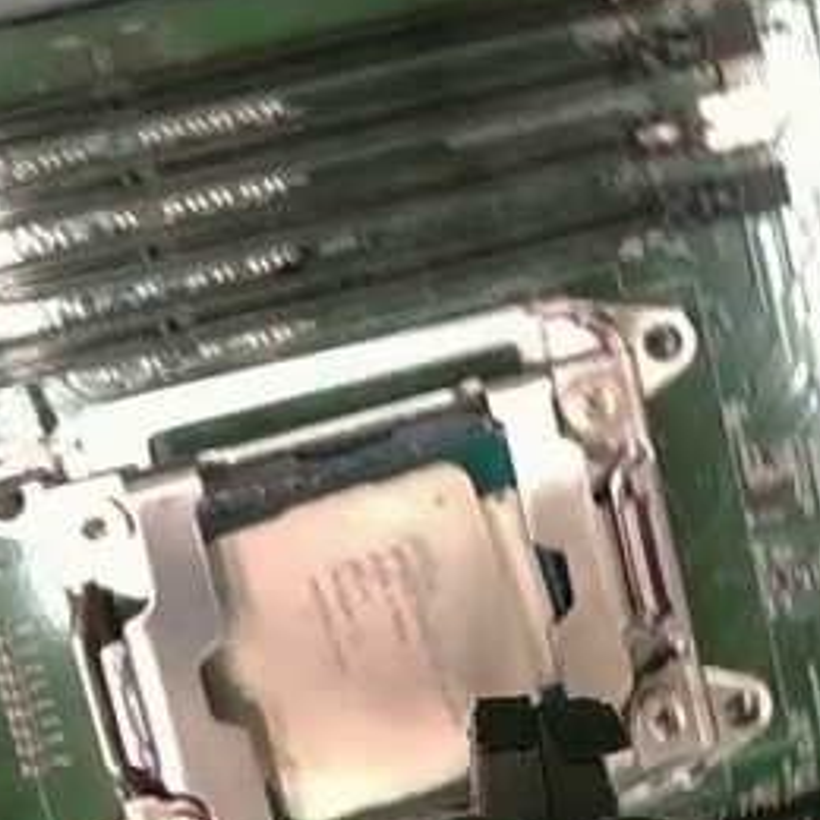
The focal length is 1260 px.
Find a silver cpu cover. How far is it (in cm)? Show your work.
Pixel: (310, 591)
Edges: (79, 654), (665, 532)
Size in the image = sqrt((665 - 79)^2 + (654 - 532)^2) = 599 px
Actual size: about 8.2 cm
Distance = focal length * actual size / size in the image = 1260 * 8.2 / 599 = 17.2 cm
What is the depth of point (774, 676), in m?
0.18
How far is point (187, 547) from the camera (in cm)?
16.7
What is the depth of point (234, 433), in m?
0.17
